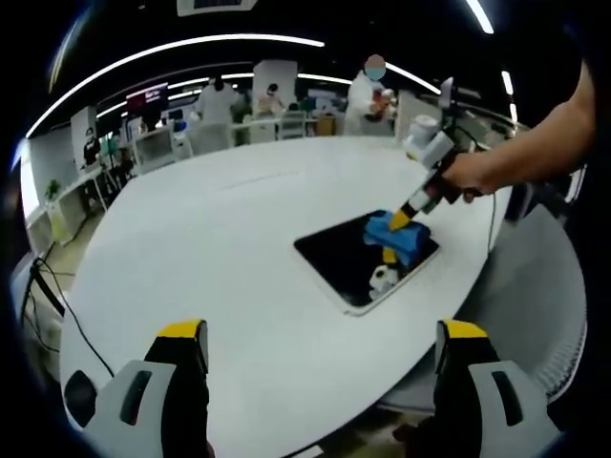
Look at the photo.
* **white table (x, y):** [220, 249]
* **camera depth of the spot at [482, 242]:** 0.352 metres
* **the spot at [197, 331] depth (from camera):** 0.084 metres
